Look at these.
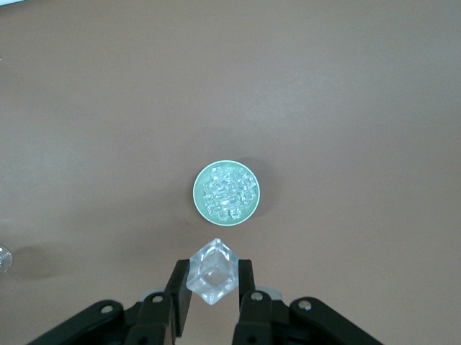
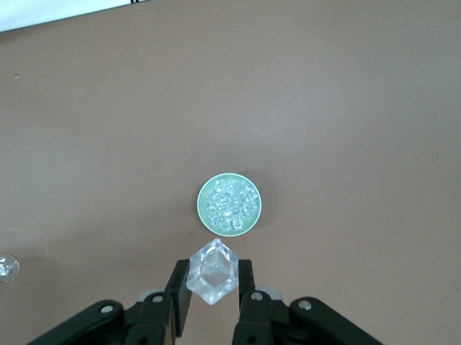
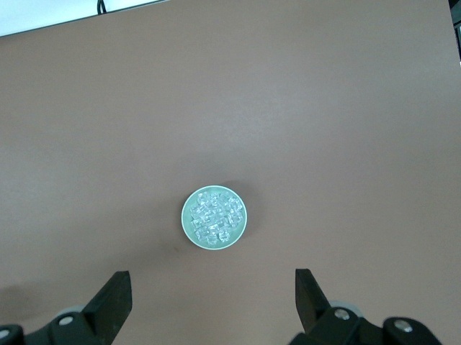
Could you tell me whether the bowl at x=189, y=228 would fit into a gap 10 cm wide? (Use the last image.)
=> Nope
